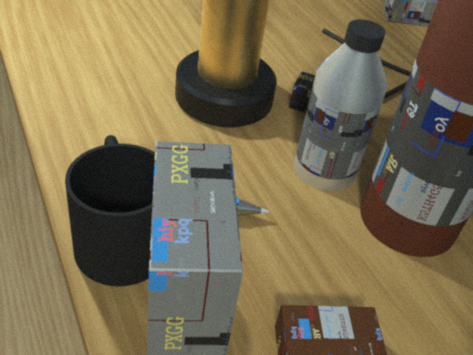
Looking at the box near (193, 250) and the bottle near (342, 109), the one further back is the bottle.
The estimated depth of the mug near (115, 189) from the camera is 46.0 cm.
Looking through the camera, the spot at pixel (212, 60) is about 56.0 cm away.
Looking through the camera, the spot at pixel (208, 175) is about 28.3 cm away.
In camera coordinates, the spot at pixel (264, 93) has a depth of 57.8 cm.
